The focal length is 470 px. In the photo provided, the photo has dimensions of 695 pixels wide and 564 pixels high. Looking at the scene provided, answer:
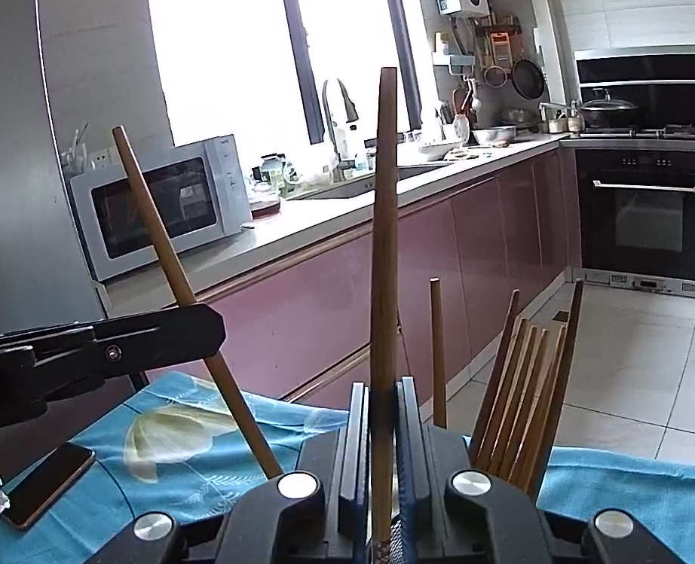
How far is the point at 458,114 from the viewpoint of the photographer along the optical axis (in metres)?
2.252

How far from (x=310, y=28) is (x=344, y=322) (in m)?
1.426

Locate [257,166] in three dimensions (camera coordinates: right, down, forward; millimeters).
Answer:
(-336, -425, 1659)

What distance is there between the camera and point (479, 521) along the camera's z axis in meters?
0.069

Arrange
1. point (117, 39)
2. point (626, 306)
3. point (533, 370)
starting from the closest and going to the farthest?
point (533, 370) < point (117, 39) < point (626, 306)

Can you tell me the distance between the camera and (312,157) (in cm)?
174.1

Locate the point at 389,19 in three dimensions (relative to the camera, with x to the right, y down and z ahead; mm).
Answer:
(208, -1425, 2221)

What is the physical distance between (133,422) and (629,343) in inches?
72.76

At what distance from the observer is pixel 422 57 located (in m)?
2.253

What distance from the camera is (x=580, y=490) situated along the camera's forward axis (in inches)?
12.41

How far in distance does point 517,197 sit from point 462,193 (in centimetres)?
44.6

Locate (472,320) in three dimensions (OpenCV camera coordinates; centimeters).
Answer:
(46.2, 14.3, 167.2)

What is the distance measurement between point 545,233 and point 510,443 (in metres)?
2.055

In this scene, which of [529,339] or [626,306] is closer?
[529,339]

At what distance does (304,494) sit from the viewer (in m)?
0.077

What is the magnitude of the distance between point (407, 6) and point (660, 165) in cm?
154.6

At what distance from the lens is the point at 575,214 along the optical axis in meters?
2.175

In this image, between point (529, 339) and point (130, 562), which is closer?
point (130, 562)

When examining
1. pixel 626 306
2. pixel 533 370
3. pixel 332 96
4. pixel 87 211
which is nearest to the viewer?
pixel 533 370

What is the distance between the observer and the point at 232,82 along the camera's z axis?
1622 mm

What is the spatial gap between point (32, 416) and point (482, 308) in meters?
1.722

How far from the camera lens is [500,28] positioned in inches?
94.81
